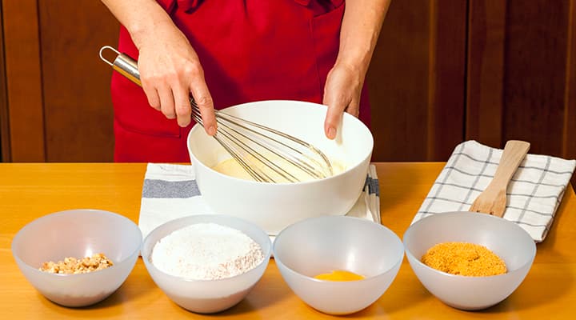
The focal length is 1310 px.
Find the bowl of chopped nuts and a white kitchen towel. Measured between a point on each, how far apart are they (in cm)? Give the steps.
Bowl of chopped nuts: pixel (78, 254), depth ≈ 159.8 cm
White kitchen towel: pixel (186, 197), depth ≈ 177.6 cm
Difference across the image ≈ 13.6 cm
Depth difference = 177.6 - 159.8 = 17.8 cm
Total distance = √(difference across the image² + depth difference²) = √(13.6² + 17.8²) = 22.4 cm
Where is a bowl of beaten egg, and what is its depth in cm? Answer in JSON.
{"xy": [286, 194], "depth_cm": 160.8}
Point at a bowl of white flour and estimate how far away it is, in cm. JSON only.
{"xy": [207, 261], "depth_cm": 149.4}
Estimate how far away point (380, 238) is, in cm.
156.6
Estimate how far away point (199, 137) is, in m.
1.777
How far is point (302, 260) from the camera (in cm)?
156.1
